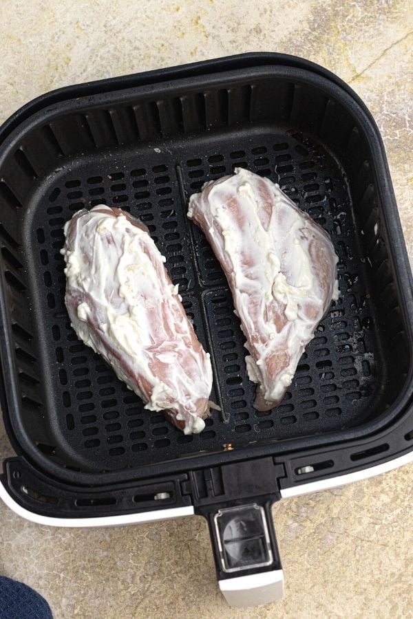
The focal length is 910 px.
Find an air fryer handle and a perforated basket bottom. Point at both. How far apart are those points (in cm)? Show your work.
Air fryer handle: pixel (246, 554), depth ~ 52.5 cm
Perforated basket bottom: pixel (206, 300), depth ~ 64.1 cm
Difference across the image ~ 15.0 cm
Depth difference = 64.1 - 52.5 = 11.6 cm
Total distance = sqrt(difference across the image**2 + depth difference**2) = sqrt(15.0**2 + 11.6**2) = 19.0 cm
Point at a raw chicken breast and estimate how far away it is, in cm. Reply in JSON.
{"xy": [268, 272], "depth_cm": 61.8}
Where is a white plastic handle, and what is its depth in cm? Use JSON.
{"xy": [253, 589], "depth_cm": 52.2}
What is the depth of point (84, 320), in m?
0.616
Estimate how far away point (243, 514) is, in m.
0.531
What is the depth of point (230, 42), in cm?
68.3
